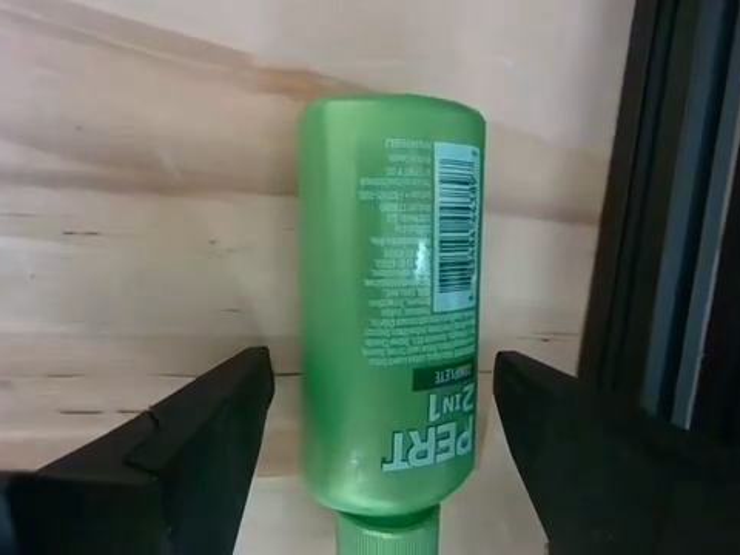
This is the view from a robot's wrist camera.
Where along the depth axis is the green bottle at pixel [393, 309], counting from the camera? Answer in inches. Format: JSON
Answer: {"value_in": 3.7}
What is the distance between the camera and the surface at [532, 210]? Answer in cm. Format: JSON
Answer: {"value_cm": 13.6}
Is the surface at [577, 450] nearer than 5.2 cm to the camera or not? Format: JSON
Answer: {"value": false}
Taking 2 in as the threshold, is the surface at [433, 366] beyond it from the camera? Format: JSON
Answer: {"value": true}
